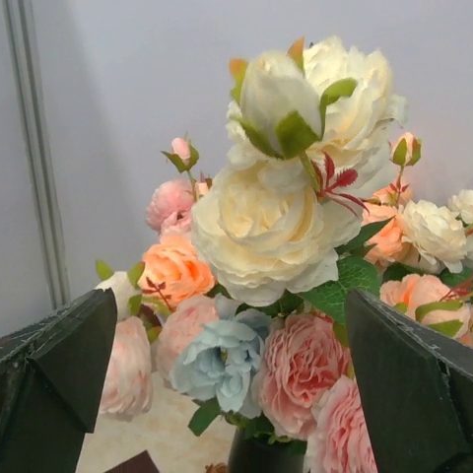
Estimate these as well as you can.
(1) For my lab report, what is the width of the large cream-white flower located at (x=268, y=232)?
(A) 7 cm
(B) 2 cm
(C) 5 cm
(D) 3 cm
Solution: A
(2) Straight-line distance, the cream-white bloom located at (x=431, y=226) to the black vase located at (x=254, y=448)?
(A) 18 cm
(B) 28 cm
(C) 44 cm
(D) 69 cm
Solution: B
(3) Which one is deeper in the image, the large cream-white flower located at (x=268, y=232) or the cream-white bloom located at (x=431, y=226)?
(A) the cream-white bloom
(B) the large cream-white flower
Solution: A
